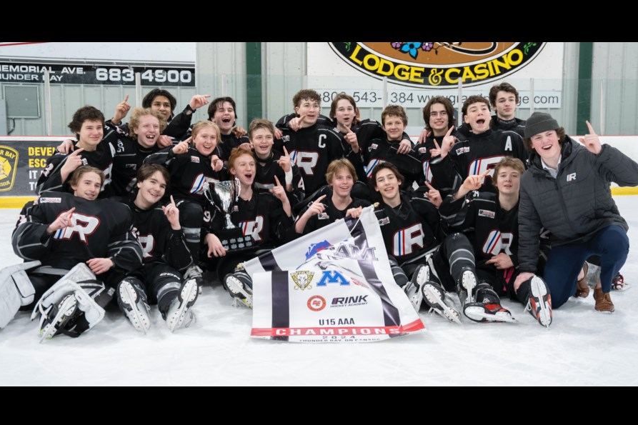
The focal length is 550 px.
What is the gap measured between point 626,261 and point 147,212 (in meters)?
3.19

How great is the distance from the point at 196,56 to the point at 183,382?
8.83m

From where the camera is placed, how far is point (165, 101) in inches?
160

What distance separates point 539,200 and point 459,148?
0.92 meters

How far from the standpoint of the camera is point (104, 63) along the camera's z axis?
9.51 metres

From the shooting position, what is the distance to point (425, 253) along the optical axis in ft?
9.96

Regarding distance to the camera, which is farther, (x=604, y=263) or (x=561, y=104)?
(x=561, y=104)

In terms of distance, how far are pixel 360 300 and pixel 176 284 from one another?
92 centimetres

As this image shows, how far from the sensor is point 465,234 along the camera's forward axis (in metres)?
3.04

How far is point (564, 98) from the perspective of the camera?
33.9 ft

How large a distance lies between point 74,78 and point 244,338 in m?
8.46

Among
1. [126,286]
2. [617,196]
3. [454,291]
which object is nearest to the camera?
[126,286]

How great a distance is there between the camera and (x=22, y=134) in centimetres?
882

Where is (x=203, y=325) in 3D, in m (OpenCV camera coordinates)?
(-0.54, 0.53, 2.60)

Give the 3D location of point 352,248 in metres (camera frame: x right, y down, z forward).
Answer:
(0.18, 0.19, 2.88)

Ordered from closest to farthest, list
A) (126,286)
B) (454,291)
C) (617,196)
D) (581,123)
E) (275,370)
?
(275,370)
(126,286)
(454,291)
(617,196)
(581,123)

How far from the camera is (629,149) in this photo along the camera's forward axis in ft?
27.1

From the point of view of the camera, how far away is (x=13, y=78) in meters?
9.44

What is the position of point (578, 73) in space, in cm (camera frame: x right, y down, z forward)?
(521, -278, 1105)

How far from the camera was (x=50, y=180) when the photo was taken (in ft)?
10.1

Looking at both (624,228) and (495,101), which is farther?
(495,101)

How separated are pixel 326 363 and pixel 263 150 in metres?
1.76

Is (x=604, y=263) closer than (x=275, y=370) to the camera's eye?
No
